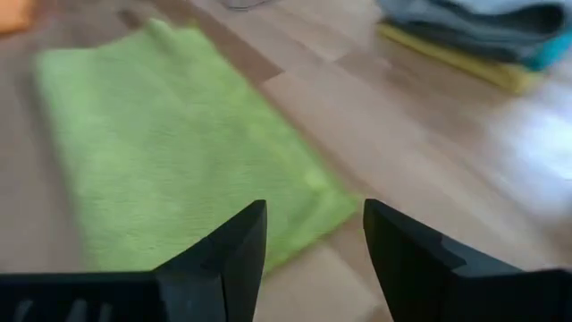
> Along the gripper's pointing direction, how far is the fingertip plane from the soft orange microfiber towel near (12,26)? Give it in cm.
26.1
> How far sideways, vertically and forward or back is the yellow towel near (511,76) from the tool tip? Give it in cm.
18.9 right, then 3.7 up, then 17.6 forward
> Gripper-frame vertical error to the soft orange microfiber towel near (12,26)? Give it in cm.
8.5 up
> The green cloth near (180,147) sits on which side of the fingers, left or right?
left
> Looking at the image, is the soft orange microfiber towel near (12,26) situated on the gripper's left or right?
left
